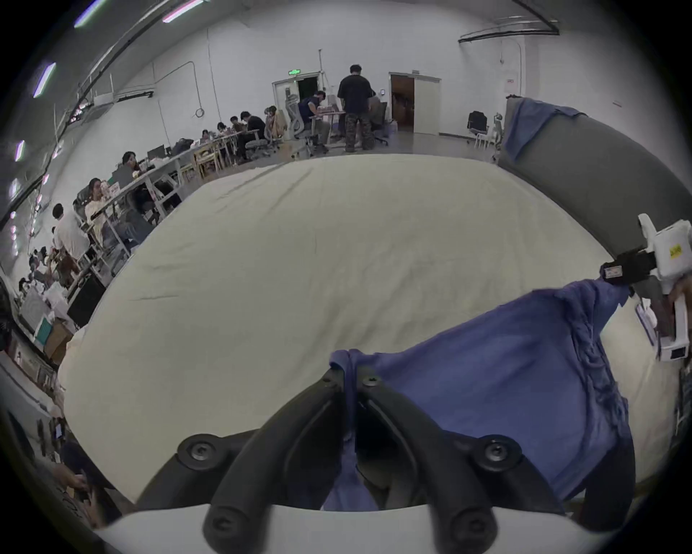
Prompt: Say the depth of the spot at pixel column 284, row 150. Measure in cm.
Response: 403.5

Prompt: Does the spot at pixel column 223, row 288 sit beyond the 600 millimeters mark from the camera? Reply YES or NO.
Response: NO

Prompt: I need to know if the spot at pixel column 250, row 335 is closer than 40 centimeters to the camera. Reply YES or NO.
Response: YES

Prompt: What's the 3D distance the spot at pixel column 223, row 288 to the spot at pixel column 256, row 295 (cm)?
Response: 8.9

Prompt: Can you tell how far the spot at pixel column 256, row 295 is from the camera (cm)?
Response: 35.6

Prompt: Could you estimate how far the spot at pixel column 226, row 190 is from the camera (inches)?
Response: 32.4

